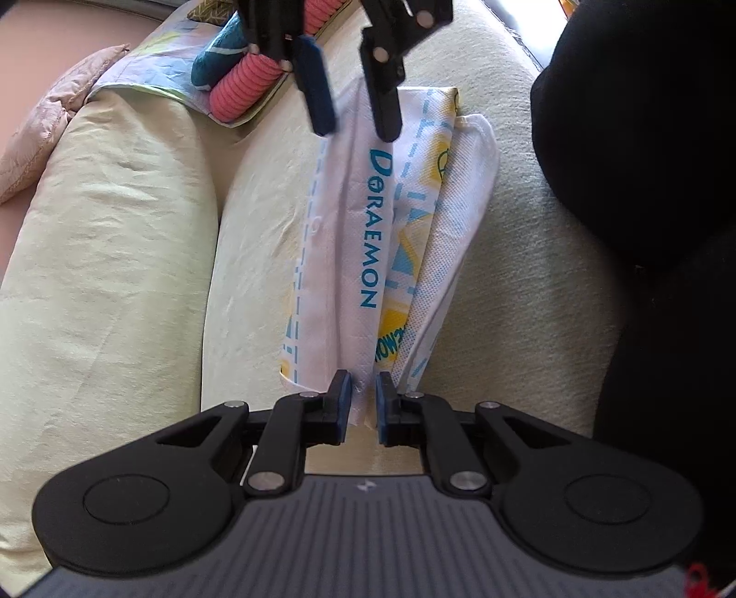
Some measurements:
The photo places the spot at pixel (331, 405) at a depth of 104 mm.
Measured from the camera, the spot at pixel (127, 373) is 374 mm away.
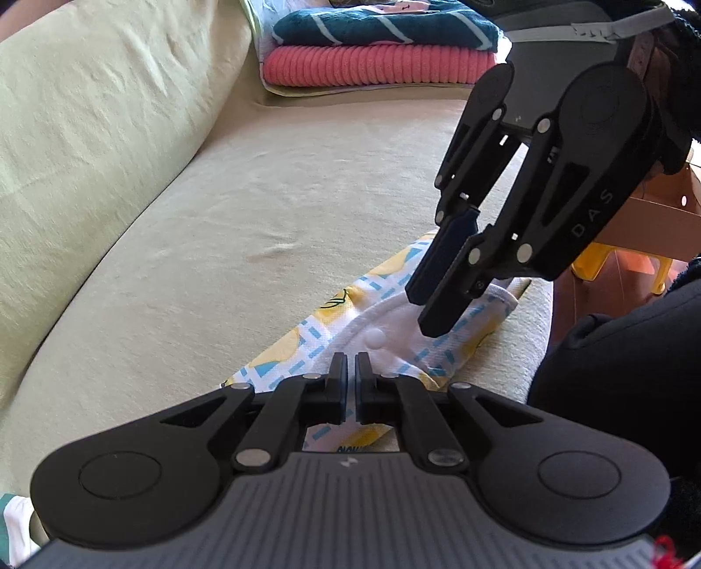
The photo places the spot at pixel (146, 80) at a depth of 382 mm.
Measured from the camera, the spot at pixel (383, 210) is 313 mm away.
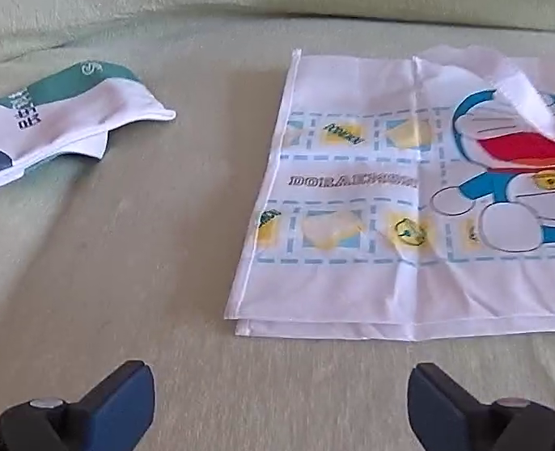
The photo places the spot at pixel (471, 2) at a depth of 590 mm.
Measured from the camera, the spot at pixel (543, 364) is 308 mm away.
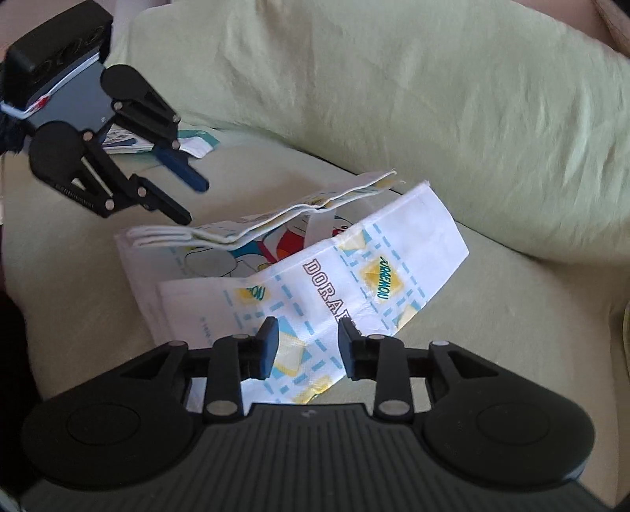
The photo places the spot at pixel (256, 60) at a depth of 529 mm.
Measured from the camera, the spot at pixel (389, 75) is 434 mm away.
